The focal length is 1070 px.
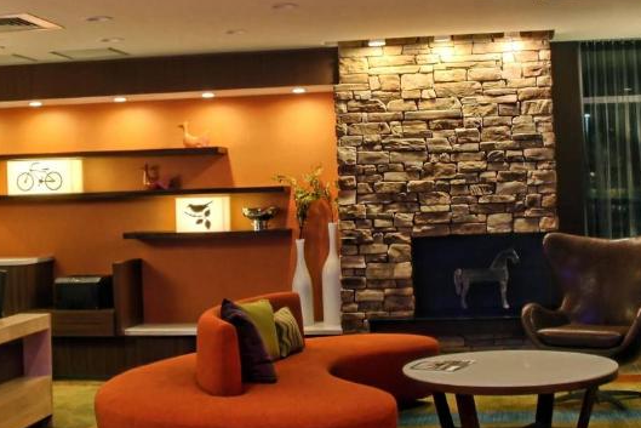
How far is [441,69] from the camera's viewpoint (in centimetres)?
853

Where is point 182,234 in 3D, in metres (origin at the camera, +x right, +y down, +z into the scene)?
(-1.14, 0.17, 8.88)

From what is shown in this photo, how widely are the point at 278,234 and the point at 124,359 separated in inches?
63.1

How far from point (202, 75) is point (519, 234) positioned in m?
2.90

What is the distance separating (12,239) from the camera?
31.0 feet

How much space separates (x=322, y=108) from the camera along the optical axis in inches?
357

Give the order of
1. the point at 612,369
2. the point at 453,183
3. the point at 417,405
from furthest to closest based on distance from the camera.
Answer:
the point at 453,183 → the point at 417,405 → the point at 612,369

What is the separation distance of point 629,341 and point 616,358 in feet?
0.44

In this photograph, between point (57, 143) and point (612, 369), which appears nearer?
point (612, 369)

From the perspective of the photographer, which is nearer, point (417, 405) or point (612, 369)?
point (612, 369)

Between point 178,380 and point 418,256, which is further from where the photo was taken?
point 418,256

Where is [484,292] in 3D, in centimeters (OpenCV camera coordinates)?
(135, 65, 895)

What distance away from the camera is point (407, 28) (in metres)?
7.92

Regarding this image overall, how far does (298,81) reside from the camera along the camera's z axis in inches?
342

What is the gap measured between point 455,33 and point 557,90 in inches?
43.5

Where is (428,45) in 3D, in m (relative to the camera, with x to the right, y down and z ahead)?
(0.86, -1.35, 8.53)

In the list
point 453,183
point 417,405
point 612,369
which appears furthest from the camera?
point 453,183

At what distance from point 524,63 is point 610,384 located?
8.36 feet

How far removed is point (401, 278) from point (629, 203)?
1.99m

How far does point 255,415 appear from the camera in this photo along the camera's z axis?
16.2ft

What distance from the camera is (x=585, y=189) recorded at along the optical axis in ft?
28.8

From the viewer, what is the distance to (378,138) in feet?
28.1

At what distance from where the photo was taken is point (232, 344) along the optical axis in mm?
5303
